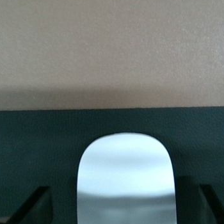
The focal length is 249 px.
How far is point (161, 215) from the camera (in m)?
0.146
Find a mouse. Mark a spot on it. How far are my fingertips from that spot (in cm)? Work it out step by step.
Where the fingertips would meet: at (126, 190), depth ~ 16.4 cm
Mouse: at (127, 189), depth ~ 14.7 cm
Forward = object depth - fingertip depth = 14.7 - 16.4 = -1.7 cm
Right of the fingertips ~ 0.2 cm
Down from the fingertips ~ -0.7 cm
Straight-line distance = sqrt(forward**2 + right**2 + down**2) = sqrt((-1.7)**2 + 0.2**2 + (-0.7)**2) = 1.8 cm
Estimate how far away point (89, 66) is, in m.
0.156
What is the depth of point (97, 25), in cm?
15.4
